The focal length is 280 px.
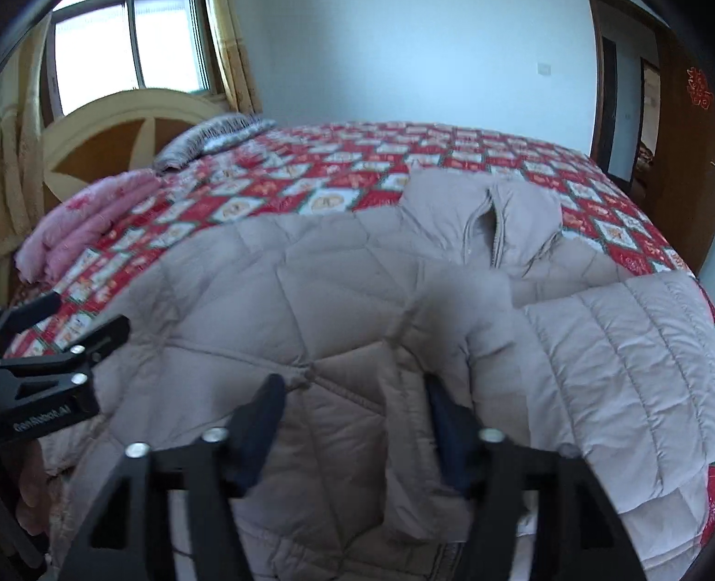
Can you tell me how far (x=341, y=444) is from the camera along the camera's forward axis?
10.8 centimetres

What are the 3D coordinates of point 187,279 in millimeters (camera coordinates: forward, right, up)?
(227, -156, 12)

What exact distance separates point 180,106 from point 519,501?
6.001ft

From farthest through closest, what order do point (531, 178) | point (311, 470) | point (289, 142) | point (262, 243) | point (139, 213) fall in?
point (289, 142) → point (139, 213) → point (531, 178) → point (262, 243) → point (311, 470)

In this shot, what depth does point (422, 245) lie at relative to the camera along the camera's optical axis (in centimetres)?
27.2

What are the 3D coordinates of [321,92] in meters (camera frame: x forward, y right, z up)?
(1.835, -0.275, 1.576)

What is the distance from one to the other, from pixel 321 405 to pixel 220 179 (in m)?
0.701

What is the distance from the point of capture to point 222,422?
0.366 ft

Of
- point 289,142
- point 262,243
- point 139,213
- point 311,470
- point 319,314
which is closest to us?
point 311,470

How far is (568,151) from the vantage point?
0.757 m

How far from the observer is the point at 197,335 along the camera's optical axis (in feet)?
0.522

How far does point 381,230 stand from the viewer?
0.954 ft

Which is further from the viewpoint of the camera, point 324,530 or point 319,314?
point 319,314

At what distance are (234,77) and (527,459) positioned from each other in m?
2.075

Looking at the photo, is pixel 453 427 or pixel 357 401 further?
pixel 357 401

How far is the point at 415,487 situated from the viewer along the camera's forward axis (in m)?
0.079

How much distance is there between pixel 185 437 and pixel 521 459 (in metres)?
0.140

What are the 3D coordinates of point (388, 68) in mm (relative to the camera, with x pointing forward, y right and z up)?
(1576, 233, 1611)

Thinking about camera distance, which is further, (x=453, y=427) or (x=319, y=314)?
(x=319, y=314)

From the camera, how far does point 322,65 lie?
167.1cm

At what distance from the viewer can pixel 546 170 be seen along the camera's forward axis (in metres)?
0.535

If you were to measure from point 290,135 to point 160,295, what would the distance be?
111.4 cm

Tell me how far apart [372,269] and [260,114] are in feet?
6.534
